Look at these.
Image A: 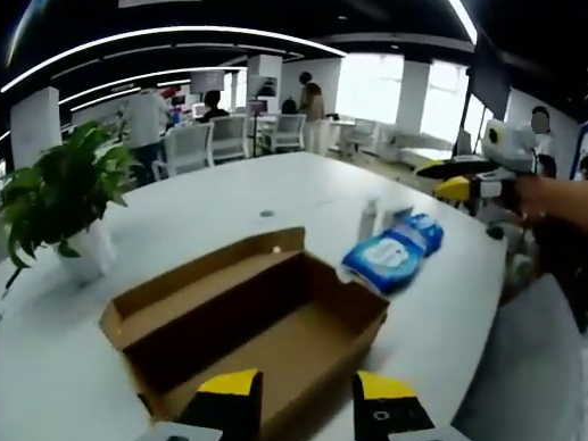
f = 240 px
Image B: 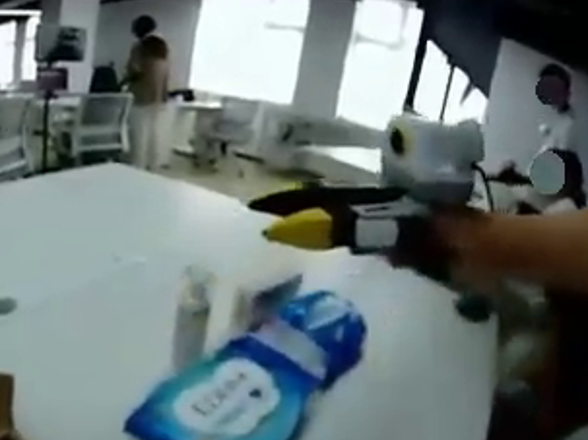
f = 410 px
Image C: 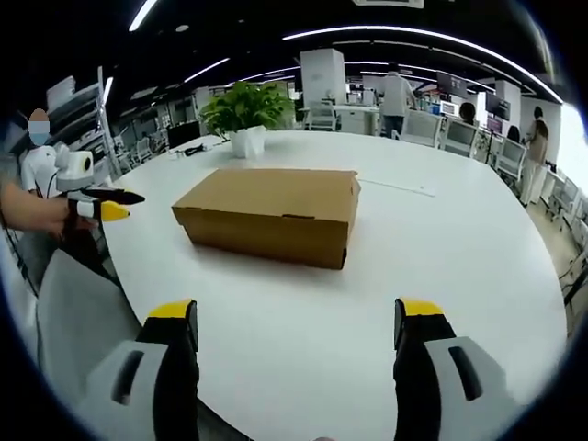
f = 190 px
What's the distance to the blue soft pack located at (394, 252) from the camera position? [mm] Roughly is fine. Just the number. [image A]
462

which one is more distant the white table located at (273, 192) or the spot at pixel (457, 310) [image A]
white table located at (273, 192)

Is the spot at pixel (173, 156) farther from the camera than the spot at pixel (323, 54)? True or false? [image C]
False.

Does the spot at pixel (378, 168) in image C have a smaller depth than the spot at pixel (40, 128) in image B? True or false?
True.

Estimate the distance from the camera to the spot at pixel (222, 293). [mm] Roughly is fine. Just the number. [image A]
278

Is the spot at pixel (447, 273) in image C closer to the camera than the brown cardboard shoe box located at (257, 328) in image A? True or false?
True.

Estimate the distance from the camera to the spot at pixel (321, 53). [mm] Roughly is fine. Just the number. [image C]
3770

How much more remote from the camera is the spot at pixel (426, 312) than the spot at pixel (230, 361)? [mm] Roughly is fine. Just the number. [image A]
93

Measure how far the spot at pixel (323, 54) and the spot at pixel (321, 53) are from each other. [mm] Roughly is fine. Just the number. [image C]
82

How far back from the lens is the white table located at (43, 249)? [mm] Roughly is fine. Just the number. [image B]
607

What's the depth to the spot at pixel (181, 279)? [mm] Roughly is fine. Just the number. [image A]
378

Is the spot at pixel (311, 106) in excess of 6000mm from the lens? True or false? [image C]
False.

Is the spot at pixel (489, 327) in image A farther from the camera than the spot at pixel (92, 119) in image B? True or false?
False.

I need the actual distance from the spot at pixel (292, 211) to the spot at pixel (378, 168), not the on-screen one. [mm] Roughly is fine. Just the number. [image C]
457

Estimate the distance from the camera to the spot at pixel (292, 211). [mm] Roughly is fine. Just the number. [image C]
248

